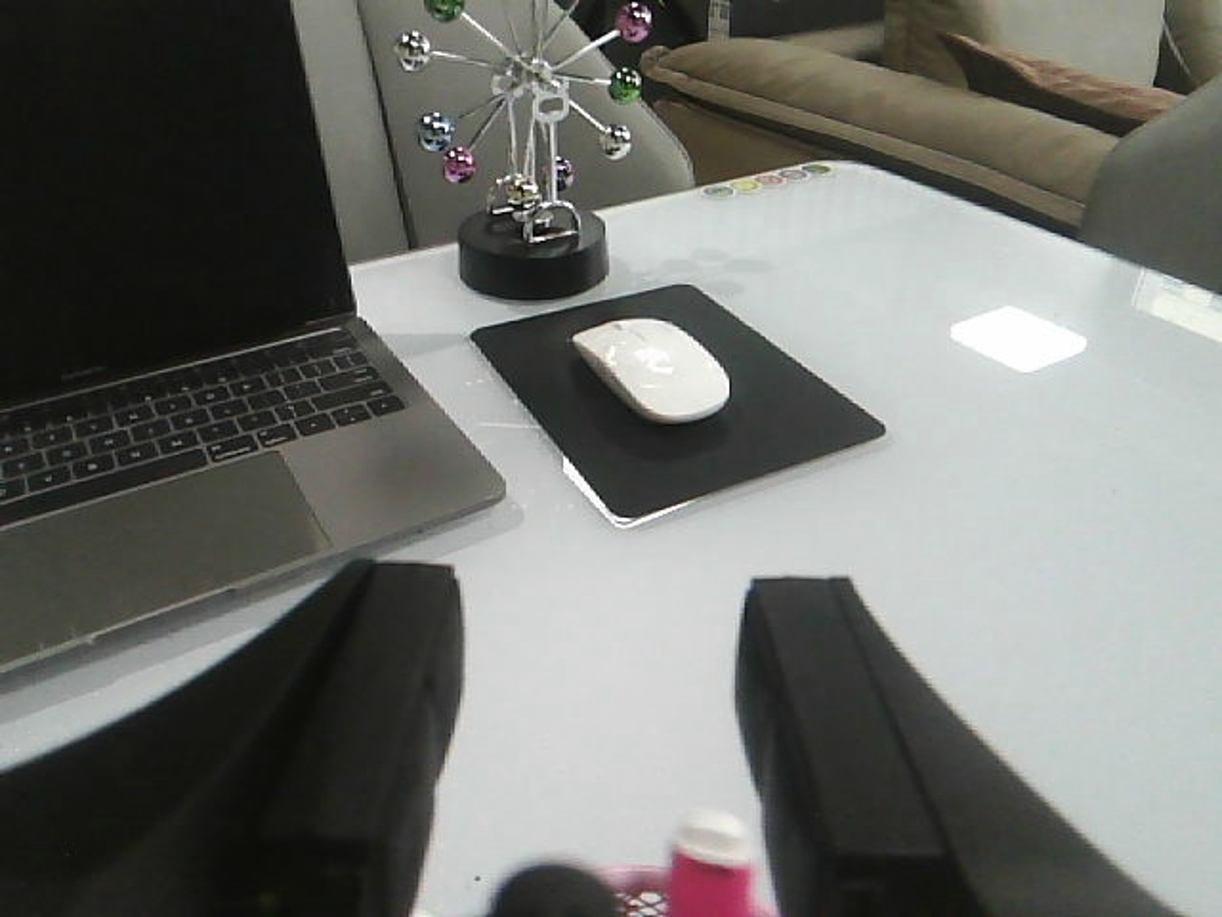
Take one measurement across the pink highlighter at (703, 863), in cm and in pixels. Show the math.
Actual size ≈ 1.4 cm
Endpoints: (671, 863), (749, 863)
Size in pixels = 749 − 671 = 78 px
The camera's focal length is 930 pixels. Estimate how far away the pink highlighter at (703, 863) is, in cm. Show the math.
Distance from the camera = focal length × actual size / size in pixels = 930 × 1.4 / 78 = 16.7 cm
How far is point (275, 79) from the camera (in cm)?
51.6
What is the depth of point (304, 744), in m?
0.08
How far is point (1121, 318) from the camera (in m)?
0.61
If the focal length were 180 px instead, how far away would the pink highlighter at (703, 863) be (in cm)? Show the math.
Distance from the camera = focal length × actual size / size in pixels = 180 × 1.4 / 78 = 3.2 cm
